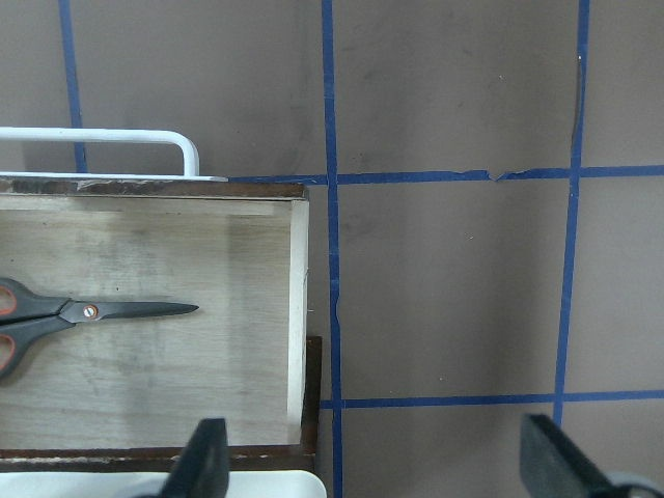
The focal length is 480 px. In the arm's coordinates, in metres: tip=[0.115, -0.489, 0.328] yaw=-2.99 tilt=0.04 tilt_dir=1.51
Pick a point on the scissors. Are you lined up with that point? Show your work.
Scissors: at (31, 316)
Spot straight below the gripper: (349, 263)
Offset right in the picture ~ -0.233 m
Offset up in the picture ~ -0.012 m
Picture right, in the arm's axes = (cos(yaw), sin(yaw)) = (cos(-2.99), sin(-2.99)) = (-0.989, -0.151)
Picture up, in the arm's axes = (-sin(yaw), cos(yaw)) = (0.151, -0.989)
Move = offset right * picture right + offset up * picture up = -0.233 * (-0.989, -0.151) + (-0.012) * (0.151, -0.989) = (0.229, 0.047) m
Target = tip + move = (0.115, -0.489) + (0.229, 0.047) = (0.344, -0.442) m
Distance to move = sqrt(0.229**2 + 0.047**2) = 0.234 m
Lined up (within 0.02 m)? 0.234 >= 0.02, so no
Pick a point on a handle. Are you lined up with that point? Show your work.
Handle: at (7, 132)
Spot straight below the gripper: (349, 263)
Offset right in the picture ~ -0.226 m
Offset up in the picture ~ 0.117 m
Picture right, in the arm's axes = (cos(yaw), sin(yaw)) = (cos(-2.99), sin(-2.99)) = (-0.989, -0.151)
Picture up, in the arm's axes = (-sin(yaw), cos(yaw)) = (0.151, -0.989)
Move = offset right * picture right + offset up * picture up = -0.226 * (-0.989, -0.151) + 0.117 * (0.151, -0.989) = (0.241, -0.082) m
Target = tip + move = (0.115, -0.489) + (0.241, -0.082) = (0.356, -0.571) m
Distance to move = sqrt(0.241**2 + (-0.082)**2) = 0.255 m
Lined up (within 0.02 m)? 0.255 >= 0.02, so no
